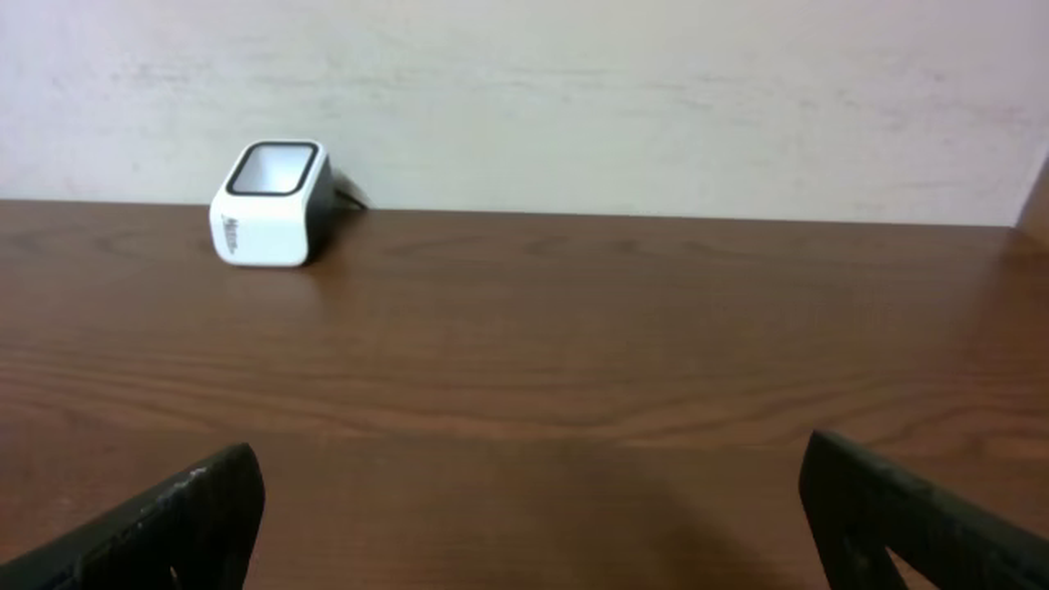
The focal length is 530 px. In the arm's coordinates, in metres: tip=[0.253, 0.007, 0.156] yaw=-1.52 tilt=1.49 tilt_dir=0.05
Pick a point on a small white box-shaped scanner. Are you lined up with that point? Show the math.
Small white box-shaped scanner: pixel (274, 199)
Spot straight below the gripper: below the image
Offset right in the image ≈ -0.222 m
Offset up in the image ≈ 0.382 m
Image right, in the arm's axes = (cos(yaw), sin(yaw)) = (cos(-1.52), sin(-1.52)) = (0.051, -0.999)
Image up, in the arm's axes = (-sin(yaw), cos(yaw)) = (0.999, 0.051)
Move = offset right × image right + offset up × image up = -0.222 × (0.051, -0.999) + 0.382 × (0.999, 0.051) = (0.370, 0.241) m
Goal = tip + move = (0.253, 0.007) + (0.370, 0.241) = (0.623, 0.248) m
Length of the move = √(0.370² + 0.241²) = 0.442 m
Lined up (within 0.02 m)? 0.442 ≥ 0.02, so no
